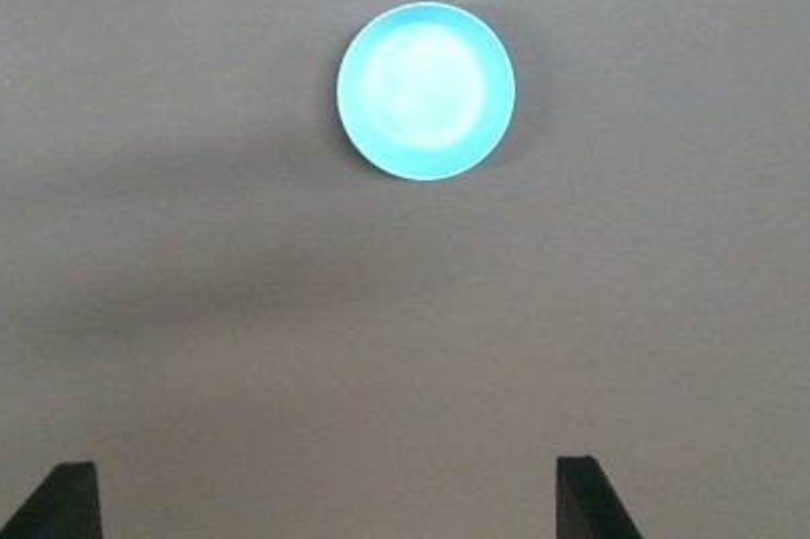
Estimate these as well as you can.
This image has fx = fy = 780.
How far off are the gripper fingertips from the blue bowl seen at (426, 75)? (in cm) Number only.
42.2
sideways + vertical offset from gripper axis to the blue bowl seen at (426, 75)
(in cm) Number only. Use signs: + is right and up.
(4.8, 9.5)
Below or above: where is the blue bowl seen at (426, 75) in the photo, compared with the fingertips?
above
